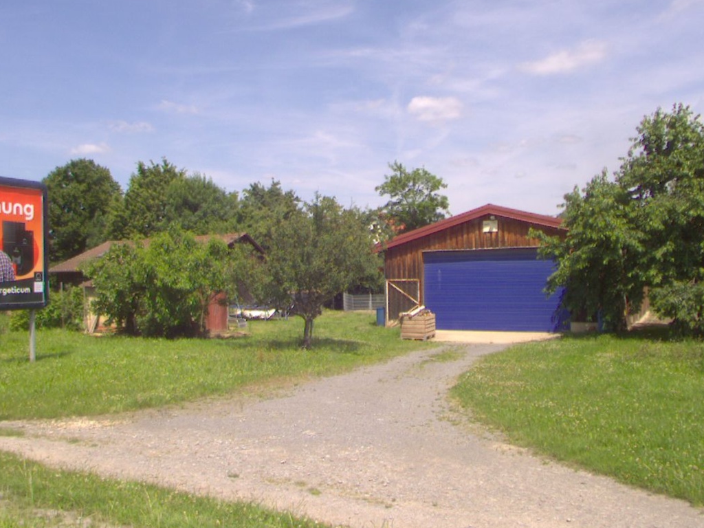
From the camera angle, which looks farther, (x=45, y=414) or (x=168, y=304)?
(x=168, y=304)

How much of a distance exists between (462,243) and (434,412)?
59.9 ft

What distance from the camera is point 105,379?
12.7 meters

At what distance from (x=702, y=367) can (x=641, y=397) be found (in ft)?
12.6

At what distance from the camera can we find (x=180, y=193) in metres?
51.2

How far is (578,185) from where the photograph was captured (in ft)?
73.3

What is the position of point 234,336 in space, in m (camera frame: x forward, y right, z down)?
(22.65, -4.03, 2.38)

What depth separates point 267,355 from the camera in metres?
16.9

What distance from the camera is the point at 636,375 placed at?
12849mm

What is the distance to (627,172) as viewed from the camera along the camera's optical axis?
21.7 metres

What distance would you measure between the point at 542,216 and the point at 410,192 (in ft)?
113

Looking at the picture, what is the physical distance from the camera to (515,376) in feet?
44.2

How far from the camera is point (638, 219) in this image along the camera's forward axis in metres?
21.2

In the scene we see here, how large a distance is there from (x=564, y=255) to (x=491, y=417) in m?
13.7

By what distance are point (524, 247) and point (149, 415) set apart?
19878 millimetres

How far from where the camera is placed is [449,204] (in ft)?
199

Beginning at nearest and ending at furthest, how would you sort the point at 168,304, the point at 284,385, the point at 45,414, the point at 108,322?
the point at 45,414
the point at 284,385
the point at 168,304
the point at 108,322

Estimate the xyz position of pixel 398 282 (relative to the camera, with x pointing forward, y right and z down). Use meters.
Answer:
(29.58, 1.98, 0.79)

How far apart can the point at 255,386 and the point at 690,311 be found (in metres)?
12.7

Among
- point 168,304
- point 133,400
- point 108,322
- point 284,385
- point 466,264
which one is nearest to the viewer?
point 133,400

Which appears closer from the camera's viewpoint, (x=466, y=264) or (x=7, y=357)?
(x=7, y=357)

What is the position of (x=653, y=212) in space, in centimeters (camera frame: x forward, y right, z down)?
(2029, 873, -144)

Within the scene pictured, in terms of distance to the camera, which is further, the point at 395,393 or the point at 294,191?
the point at 294,191
